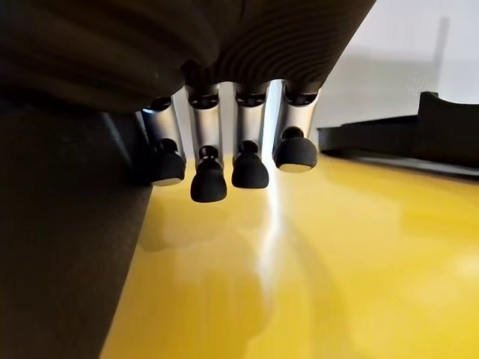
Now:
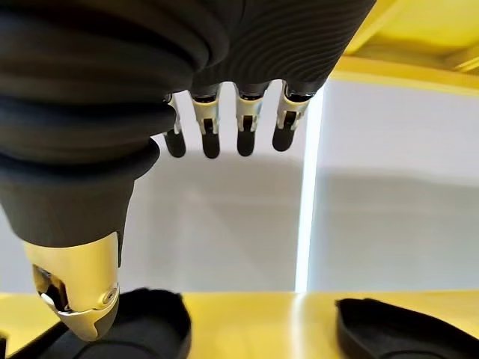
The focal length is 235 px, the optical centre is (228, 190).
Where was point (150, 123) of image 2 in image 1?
on the gripper
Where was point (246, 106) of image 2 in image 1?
moved
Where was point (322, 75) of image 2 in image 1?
on the gripper
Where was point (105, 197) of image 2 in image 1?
on the gripper
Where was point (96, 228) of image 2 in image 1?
on the gripper
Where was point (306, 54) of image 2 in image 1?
on the gripper
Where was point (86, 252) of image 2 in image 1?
moved
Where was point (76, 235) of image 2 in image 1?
on the gripper
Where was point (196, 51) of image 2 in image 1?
on the gripper
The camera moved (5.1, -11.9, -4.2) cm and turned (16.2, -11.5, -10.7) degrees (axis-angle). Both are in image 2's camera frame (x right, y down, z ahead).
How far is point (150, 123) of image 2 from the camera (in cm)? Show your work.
Same point in image 1: it moves with the camera, so can't triangulate
Depth ≈ 6.6 cm
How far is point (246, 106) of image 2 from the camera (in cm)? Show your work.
Same point in image 1: it moved, so can't triangulate
Depth ≈ 16.0 cm
